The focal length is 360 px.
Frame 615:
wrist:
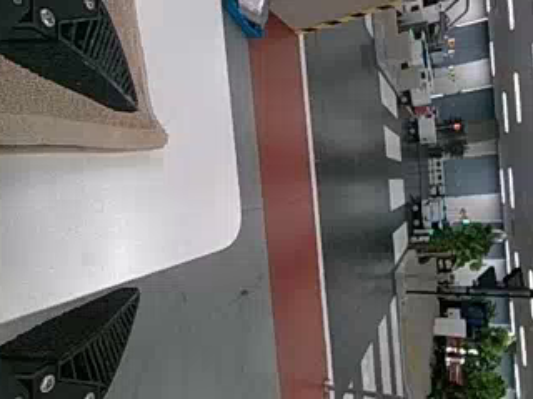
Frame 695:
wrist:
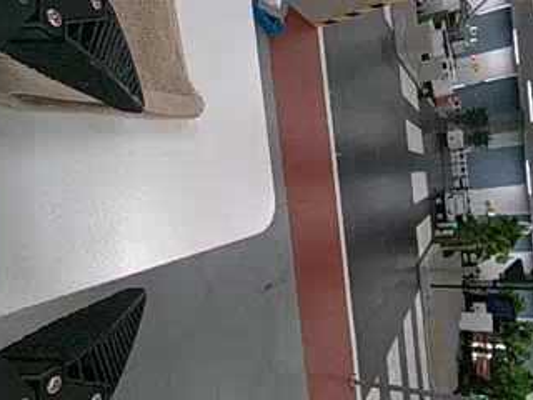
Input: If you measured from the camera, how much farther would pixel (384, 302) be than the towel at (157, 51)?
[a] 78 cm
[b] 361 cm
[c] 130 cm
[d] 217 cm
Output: [b]
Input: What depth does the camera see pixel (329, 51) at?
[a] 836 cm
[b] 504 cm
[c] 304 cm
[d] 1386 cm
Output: [c]
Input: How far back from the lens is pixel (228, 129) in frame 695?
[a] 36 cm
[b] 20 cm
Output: [a]
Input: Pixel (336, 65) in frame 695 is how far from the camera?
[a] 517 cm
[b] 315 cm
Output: [b]
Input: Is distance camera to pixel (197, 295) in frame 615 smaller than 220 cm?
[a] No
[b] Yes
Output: [b]
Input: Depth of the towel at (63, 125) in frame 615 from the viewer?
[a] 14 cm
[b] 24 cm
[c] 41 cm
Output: [b]
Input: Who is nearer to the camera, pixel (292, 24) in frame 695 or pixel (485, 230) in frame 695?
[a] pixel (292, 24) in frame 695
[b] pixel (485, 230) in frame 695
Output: [a]
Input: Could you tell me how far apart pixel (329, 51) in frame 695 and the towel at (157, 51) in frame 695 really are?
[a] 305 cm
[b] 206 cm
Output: [a]
